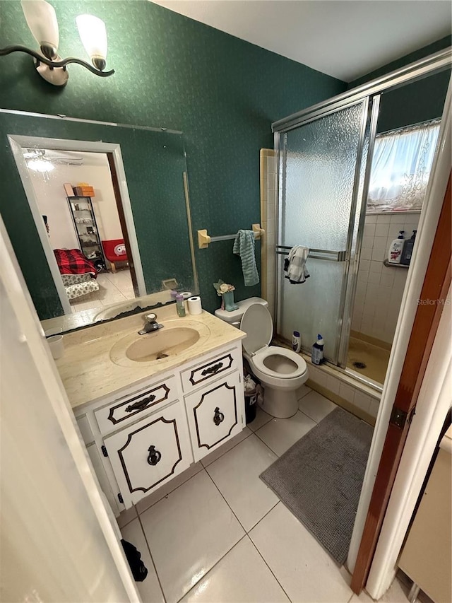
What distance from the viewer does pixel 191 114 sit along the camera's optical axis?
1.36 m

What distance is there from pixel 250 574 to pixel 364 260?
2338 millimetres

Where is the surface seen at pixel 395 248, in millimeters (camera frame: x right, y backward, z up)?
(1457, -2045, 454)

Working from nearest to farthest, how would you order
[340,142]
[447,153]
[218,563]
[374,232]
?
[447,153] → [218,563] → [340,142] → [374,232]

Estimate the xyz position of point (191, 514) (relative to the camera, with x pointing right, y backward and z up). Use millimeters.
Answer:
(-177, -1208, -1081)

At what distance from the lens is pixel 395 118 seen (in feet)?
5.94

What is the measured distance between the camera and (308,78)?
67.9 inches

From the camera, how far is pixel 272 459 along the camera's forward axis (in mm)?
1446

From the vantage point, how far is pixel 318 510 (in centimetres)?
119

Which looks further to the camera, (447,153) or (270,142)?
(270,142)

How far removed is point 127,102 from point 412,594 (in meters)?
2.40

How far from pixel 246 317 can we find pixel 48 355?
1367 millimetres

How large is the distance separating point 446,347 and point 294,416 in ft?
4.55

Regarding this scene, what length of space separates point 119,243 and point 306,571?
5.67 ft

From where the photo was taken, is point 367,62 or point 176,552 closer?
point 176,552

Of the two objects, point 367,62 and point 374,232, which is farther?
point 374,232

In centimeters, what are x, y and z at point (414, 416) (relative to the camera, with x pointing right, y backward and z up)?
(51, -64, -31)

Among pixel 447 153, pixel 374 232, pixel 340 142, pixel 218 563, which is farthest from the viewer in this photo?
pixel 374 232

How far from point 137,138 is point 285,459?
1.99 m

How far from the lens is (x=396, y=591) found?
0.93m

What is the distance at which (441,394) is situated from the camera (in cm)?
59

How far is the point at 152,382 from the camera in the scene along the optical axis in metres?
1.01

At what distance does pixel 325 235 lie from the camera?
5.69 feet
